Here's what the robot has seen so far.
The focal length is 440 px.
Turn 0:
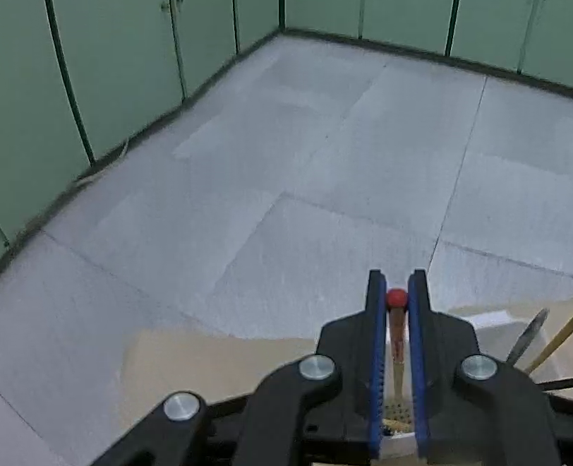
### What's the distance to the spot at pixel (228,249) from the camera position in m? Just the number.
1.23

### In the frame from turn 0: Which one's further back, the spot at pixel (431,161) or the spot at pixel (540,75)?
spot at pixel (540,75)

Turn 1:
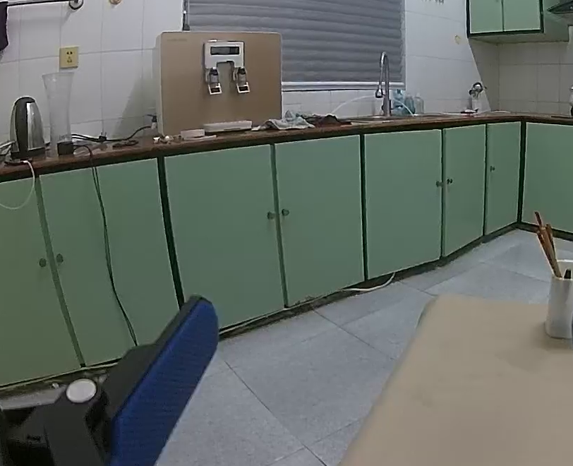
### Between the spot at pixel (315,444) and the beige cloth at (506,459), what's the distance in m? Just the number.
0.81

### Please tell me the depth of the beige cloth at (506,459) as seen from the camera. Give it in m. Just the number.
0.43

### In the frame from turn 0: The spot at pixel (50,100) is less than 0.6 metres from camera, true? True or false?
False

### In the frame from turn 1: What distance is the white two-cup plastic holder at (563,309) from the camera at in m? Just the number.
0.61

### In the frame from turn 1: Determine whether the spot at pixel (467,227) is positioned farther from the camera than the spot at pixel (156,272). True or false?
True

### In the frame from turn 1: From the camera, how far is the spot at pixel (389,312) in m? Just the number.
1.83

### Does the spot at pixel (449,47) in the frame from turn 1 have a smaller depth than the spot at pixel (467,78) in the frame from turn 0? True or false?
False

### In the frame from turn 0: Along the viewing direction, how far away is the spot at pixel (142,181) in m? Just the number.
1.46

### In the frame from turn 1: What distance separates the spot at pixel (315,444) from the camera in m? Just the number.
1.15

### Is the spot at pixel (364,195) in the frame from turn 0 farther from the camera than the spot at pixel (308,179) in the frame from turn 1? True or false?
False

